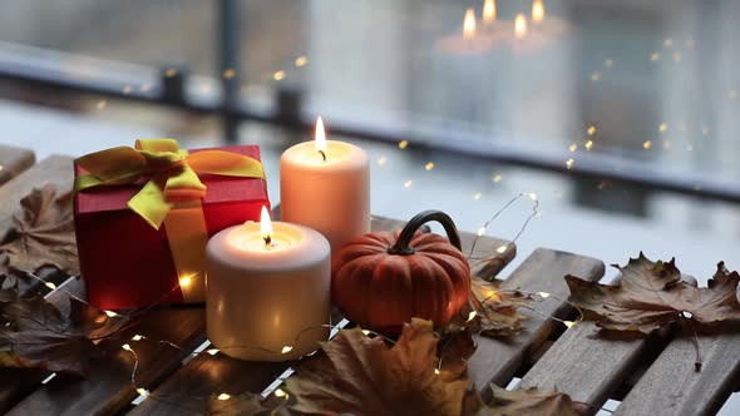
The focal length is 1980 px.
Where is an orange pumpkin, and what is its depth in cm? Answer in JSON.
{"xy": [401, 276], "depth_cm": 122.7}
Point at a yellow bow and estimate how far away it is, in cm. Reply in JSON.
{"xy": [162, 174], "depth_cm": 127.3}
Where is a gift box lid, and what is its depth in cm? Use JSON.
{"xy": [212, 191], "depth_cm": 127.7}
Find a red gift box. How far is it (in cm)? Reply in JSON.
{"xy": [147, 248], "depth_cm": 126.0}
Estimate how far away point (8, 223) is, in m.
1.392
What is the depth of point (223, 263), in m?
1.206
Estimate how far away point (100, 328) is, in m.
1.249
